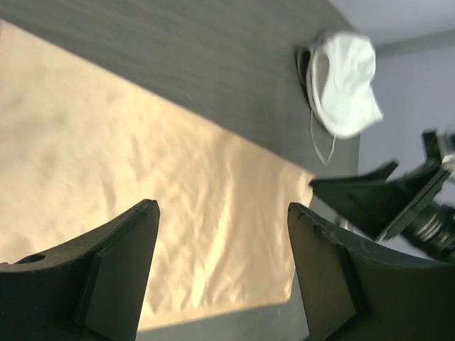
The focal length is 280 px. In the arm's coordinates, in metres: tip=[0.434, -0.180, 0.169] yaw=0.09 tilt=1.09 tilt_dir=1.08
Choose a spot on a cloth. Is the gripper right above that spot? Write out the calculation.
Cloth: at (92, 145)
Where the gripper would land: (99, 187)
Offset right in the picture ≈ -0.007 m
Offset up in the picture ≈ 0.039 m
Picture right, in the arm's axes = (cos(yaw), sin(yaw)) = (cos(0.09), sin(0.09)) = (0.996, 0.090)
Picture up, in the arm's axes = (-sin(yaw), cos(yaw)) = (-0.090, 0.996)
Move = offset right · picture right + offset up · picture up = -0.007 · (0.996, 0.090) + 0.039 · (-0.090, 0.996) = (-0.010, 0.038) m
Target = tip + move = (0.434, -0.180) + (-0.010, 0.038) = (0.424, -0.142) m
Distance to move = √((-0.010)² + 0.038²) = 0.039 m
Lined up (within 0.02 m)? 0.039 ≥ 0.02, so no
